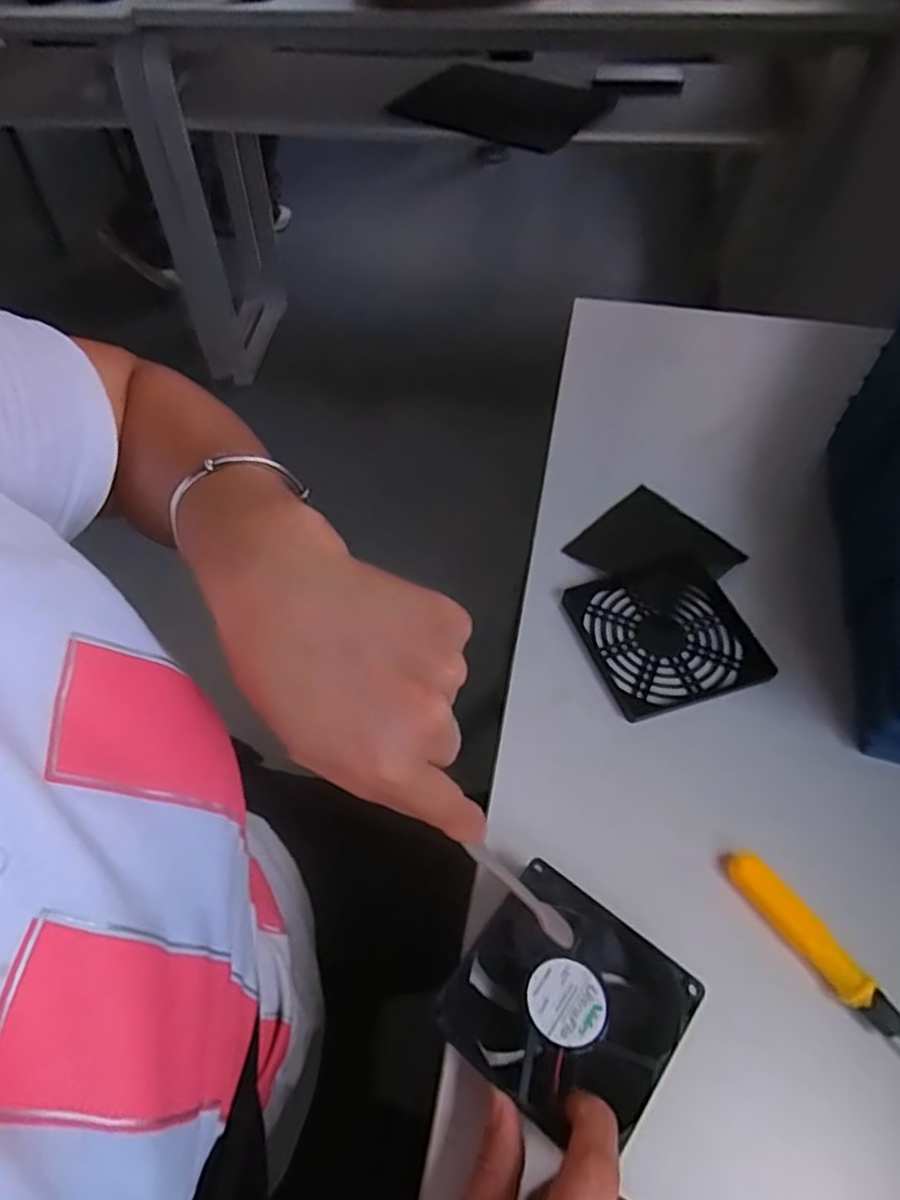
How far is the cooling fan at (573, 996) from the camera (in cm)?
31.3
